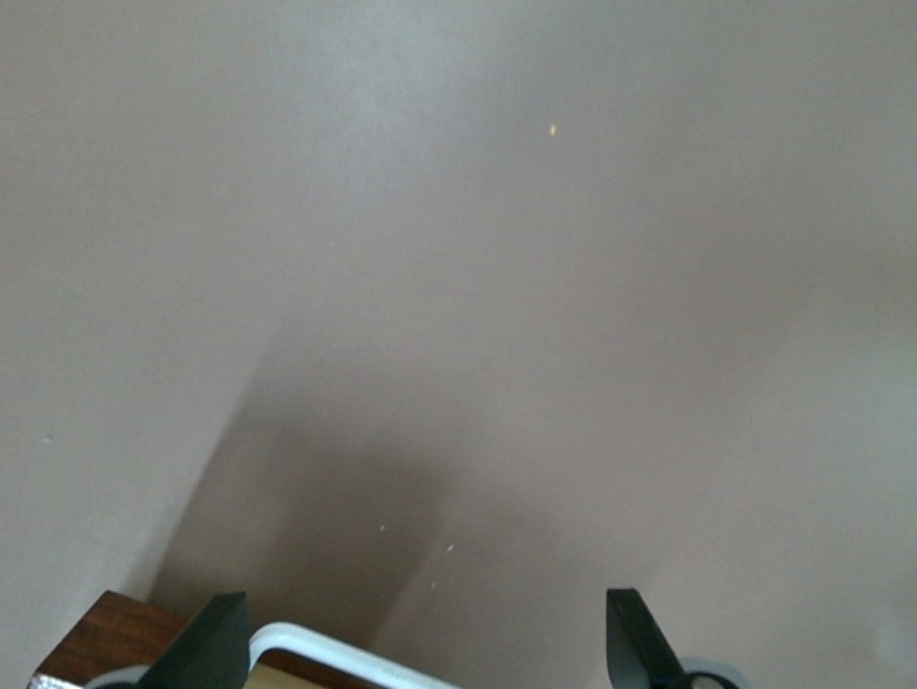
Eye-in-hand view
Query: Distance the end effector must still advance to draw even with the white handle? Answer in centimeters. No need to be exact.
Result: 13
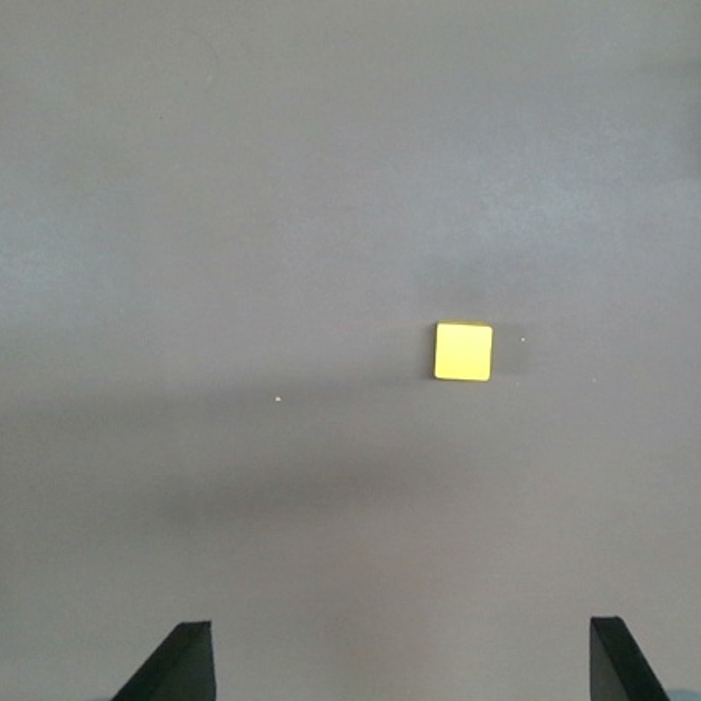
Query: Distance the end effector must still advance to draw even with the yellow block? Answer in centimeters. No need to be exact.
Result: 42
